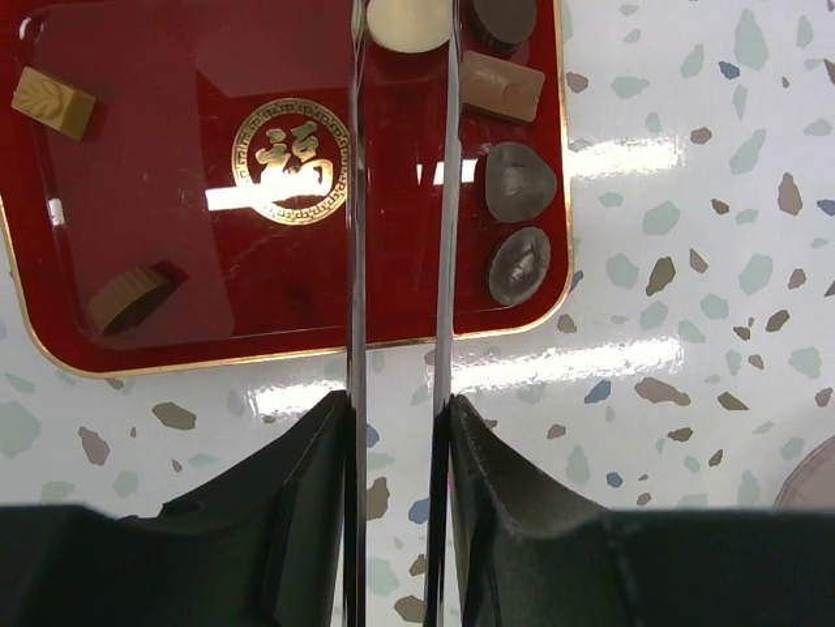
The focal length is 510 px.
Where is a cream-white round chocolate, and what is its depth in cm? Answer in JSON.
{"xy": [407, 21], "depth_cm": 20.9}
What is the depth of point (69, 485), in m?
0.249
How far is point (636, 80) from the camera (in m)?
0.234
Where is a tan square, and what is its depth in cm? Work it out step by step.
Pixel: (502, 88)
Edge pixels: (460, 77), (538, 98)
Size in the image = sqrt((538 - 460)**2 + (98 - 77)**2) = 81 px
Real size ~ 3.4 cm
Depth = focal length * real size / size in the image = 510 * 3.4 / 81 = 21.4 cm
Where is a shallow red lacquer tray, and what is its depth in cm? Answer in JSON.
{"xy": [171, 301], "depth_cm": 23.6}
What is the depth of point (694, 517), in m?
0.034
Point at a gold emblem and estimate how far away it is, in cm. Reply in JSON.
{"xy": [290, 160], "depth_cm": 22.9}
